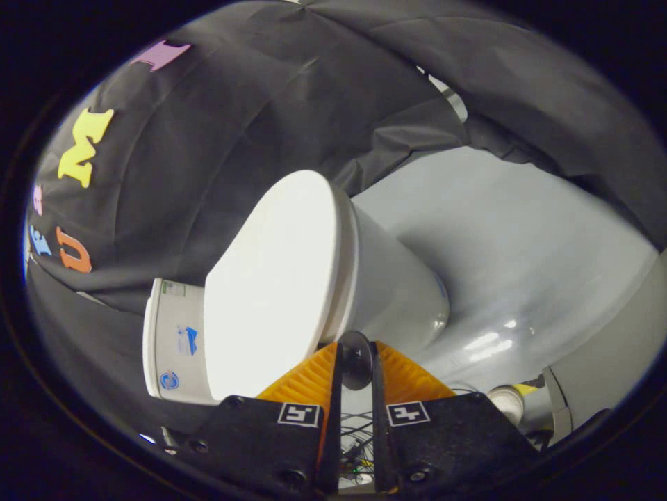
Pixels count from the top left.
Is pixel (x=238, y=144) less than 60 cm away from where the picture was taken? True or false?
False.
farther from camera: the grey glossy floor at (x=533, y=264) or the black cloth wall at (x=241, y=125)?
The black cloth wall.
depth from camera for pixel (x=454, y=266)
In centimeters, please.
Around 49.9 cm.
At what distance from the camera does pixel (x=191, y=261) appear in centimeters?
Around 98.9 cm.
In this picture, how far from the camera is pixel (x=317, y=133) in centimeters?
Around 77.6 cm.
